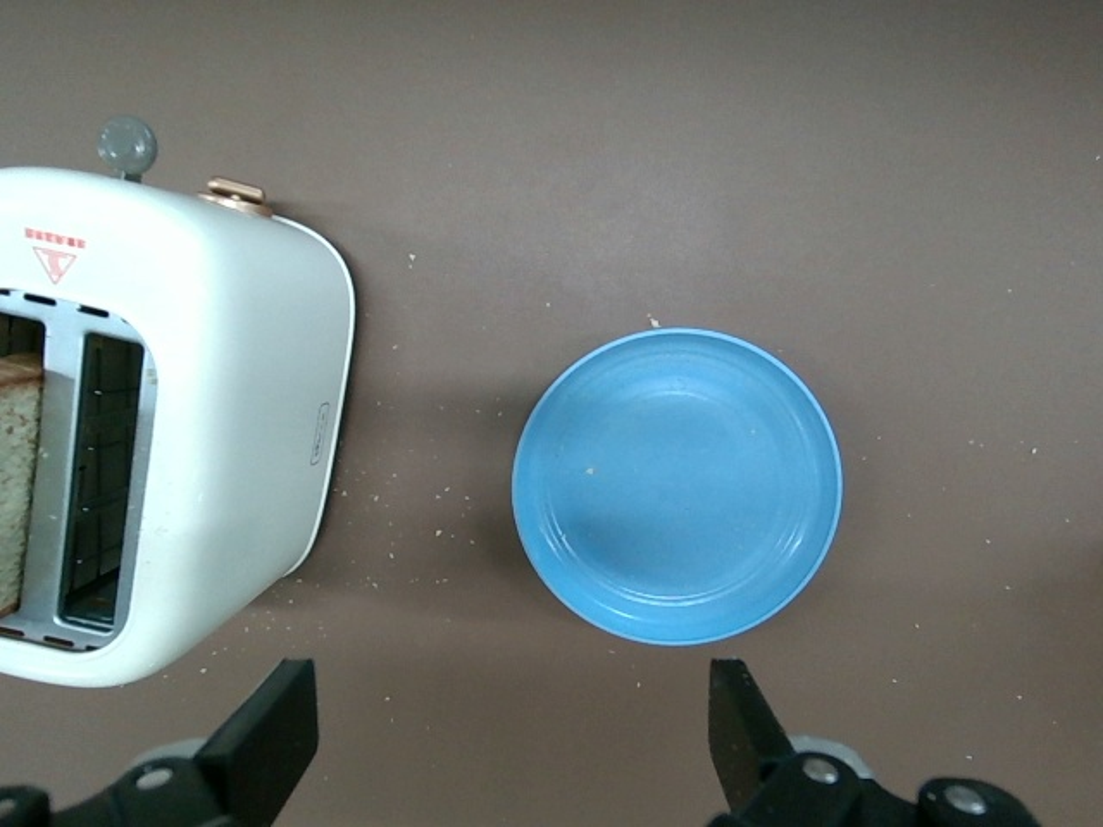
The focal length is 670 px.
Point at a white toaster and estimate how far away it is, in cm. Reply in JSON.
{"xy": [185, 319], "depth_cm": 26.5}
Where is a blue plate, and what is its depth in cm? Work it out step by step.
Position in the image: (679, 469)
Edge pixels: (512, 486), (841, 486)
Size in the image = 841 - 512 = 329 px
True size ~ 19.9 cm
Depth = focal length * true size / size in the image = 670 * 19.9 / 329 = 40.5 cm
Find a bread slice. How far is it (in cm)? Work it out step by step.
Position in the image: (21, 371)
Edge pixels: (21, 355), (21, 584)
Size in the image = 584 - 355 = 229 px
True size ~ 10.0 cm
Depth = focal length * true size / size in the image = 670 * 10.0 / 229 = 29.3 cm
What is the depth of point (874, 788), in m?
0.105
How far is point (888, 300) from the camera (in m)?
0.406
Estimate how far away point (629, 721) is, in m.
0.459
